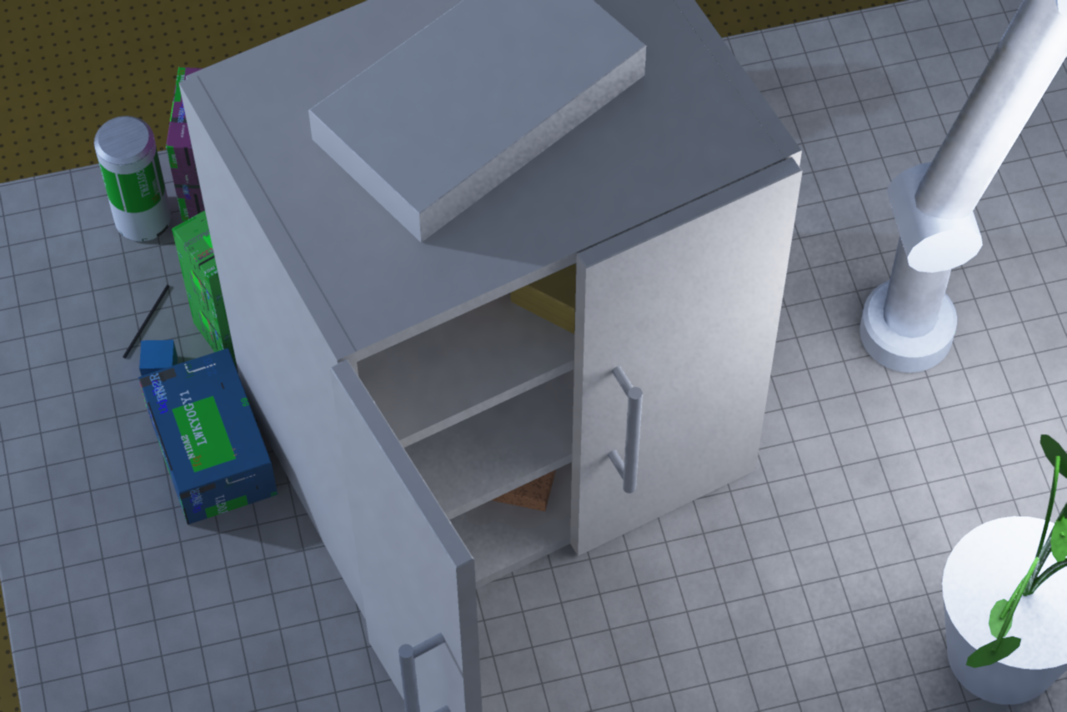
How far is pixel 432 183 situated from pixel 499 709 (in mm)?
542

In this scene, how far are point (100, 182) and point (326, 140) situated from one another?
629 millimetres

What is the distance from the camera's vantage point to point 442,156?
5.901 feet

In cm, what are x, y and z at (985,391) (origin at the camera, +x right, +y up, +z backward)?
(40.7, -3.2, -228.4)

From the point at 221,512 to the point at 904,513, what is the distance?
0.598m

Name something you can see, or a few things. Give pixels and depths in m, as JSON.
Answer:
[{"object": "box", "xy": [208, 436], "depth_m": 2.193}]

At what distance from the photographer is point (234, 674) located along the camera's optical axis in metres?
2.147

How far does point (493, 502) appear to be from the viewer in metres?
2.213

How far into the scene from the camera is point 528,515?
7.237 ft

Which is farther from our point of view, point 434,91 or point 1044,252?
point 1044,252

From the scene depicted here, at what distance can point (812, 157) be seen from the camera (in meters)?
2.413

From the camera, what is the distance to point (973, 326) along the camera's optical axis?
91.27 inches

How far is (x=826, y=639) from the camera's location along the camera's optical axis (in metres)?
2.161

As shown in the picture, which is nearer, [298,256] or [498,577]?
[298,256]

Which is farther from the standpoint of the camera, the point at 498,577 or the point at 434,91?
the point at 498,577

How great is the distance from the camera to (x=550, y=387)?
6.877ft

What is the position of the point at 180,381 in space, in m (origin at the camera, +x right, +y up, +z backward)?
(-0.309, -0.022, -2.220)

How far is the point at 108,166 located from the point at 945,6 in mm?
841
